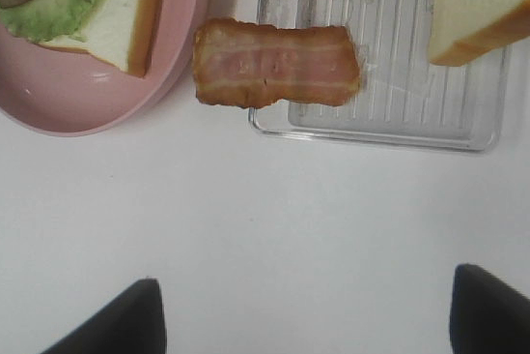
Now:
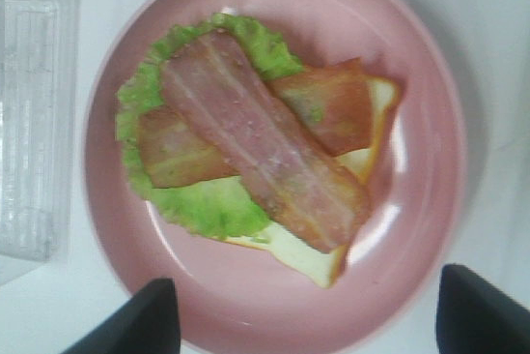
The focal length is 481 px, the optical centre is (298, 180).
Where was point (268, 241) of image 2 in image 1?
[84, 39]
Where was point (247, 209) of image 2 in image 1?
[66, 14]
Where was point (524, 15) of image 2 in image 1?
out of view
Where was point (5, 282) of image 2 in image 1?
out of view
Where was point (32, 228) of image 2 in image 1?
out of view
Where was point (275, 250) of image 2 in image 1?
[89, 46]
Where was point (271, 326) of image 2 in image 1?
[96, 117]
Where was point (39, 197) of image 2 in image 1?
out of view
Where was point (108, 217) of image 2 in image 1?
out of view
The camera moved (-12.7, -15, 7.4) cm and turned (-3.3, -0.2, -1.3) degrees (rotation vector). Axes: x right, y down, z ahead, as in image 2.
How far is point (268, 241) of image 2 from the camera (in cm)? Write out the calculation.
Match in image 1: (84, 39)
Lens distortion: small
Without the rotation = (84, 39) rotated by (3.3, 0.2, 1.3) degrees = (86, 4)
Parallax in y = 4 − 241 = -237 px
Pixels from centre = 4 − 180 = -176 px
Depth = (focal length × move down − pixels from centre × move ahead) / parallax = (481 × (-15) − (-176) × 7.4) / (-237) = (-7215 − (-1302.4)) / (-237) = -5912.6 / (-237) = 24.9 cm
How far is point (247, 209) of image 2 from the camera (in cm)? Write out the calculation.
Match in image 1: (66, 14)
Lens distortion: small
Without the rotation = (66, 14) rotated by (3.3, 0.2, 1.3) degrees = (67, -23)
Parallax in y = -23 − 209 = -232 px
Pixels from centre = -23 − 180 = -203 px
Depth = (focal length × move down − pixels from centre × move ahead) / parallax = (481 × (-15) − (-203) × 7.4) / (-232) = (-7215 − (-1502.2)) / (-232) = -5712.8 / (-232) = 24.6 cm
